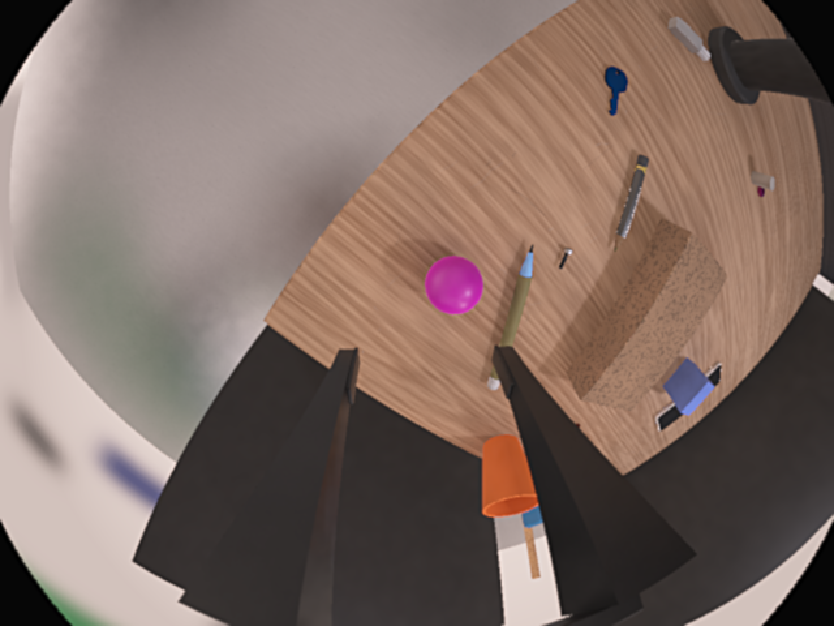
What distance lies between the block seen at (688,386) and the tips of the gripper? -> 0.390 metres
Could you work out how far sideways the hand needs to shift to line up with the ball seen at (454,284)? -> right: 0.023 metres
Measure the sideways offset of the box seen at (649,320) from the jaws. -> right: 0.201 metres
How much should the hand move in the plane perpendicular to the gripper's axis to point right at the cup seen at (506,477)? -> right: 0.097 metres / down: 0.219 metres
